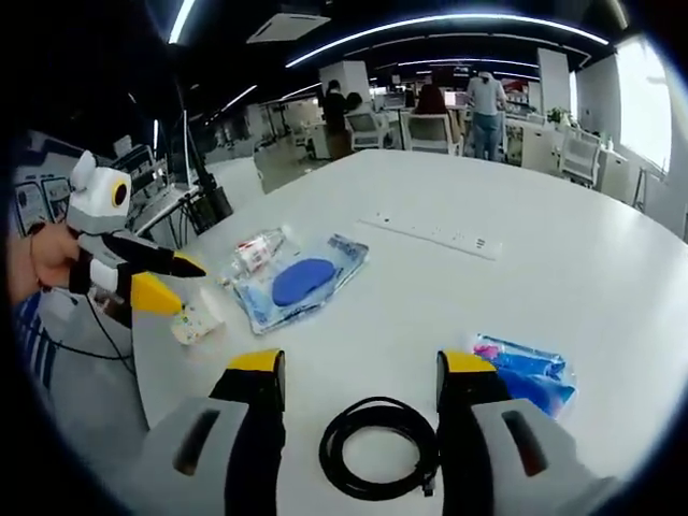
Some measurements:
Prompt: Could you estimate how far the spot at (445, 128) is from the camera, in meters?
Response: 1.693 meters.

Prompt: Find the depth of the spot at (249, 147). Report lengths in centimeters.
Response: 246.4 centimeters.

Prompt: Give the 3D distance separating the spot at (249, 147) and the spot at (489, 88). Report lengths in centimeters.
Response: 293.0 centimeters.

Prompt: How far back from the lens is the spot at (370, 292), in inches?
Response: 12.6 inches.

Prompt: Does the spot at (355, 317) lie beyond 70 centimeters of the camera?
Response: No.

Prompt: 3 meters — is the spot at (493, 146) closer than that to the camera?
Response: Yes.

